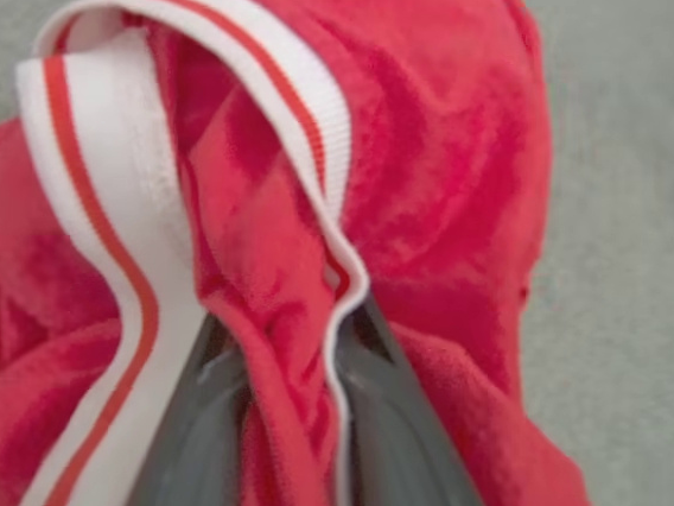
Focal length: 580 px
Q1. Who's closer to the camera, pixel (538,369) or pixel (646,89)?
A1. pixel (538,369)

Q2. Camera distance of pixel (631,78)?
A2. about 26.4 cm

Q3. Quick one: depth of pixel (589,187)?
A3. about 22.7 cm

